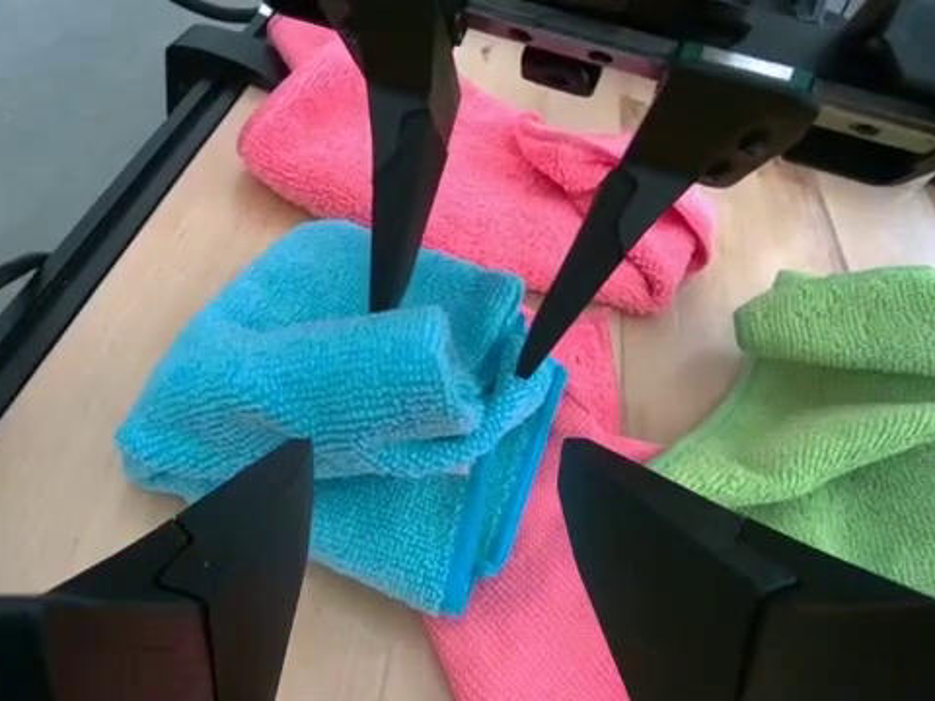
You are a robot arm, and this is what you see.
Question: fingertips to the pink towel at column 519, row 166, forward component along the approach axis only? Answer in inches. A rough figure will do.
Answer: 8 in from the fingertips.

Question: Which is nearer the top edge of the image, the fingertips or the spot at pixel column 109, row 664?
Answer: The fingertips are closer to the top edge than the spot at pixel column 109, row 664.

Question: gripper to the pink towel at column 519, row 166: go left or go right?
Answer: Right!

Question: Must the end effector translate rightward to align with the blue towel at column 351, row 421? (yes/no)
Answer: No.

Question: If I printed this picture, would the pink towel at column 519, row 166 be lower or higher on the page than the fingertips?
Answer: In the picture, the pink towel at column 519, row 166 appears higher than the fingertips.

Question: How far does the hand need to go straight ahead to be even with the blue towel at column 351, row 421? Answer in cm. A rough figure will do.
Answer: Looks like 3 cm.

